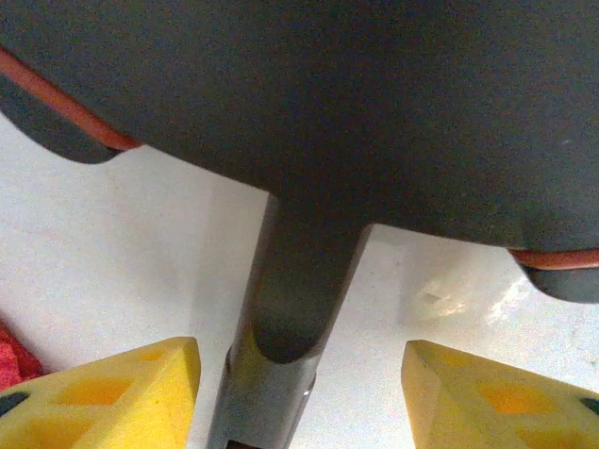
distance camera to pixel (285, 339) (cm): 7.4
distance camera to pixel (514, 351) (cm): 9.6
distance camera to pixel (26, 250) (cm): 10.3
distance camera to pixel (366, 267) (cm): 9.0
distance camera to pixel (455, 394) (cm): 6.8
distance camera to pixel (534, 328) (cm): 9.2
